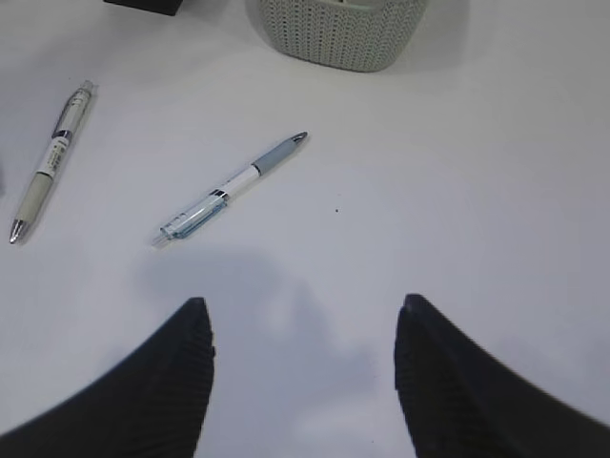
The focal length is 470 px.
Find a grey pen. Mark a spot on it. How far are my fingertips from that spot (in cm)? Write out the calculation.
Where the fingertips would meet: at (301, 308), depth ≈ 12.1 cm
Grey pen: at (192, 218), depth ≈ 33.4 cm
Forward = object depth - fingertip depth = 33.4 - 12.1 = 21.3 cm
Right of the fingertips ≈ -8.0 cm
Down from the fingertips ≈ -1.9 cm
Total distance = √(forward² + right² + down²) = √(21.3² + (-8.0)² + (-1.9)²) = 22.8 cm
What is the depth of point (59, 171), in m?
0.357
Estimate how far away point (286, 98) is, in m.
0.404
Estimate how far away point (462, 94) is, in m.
0.417
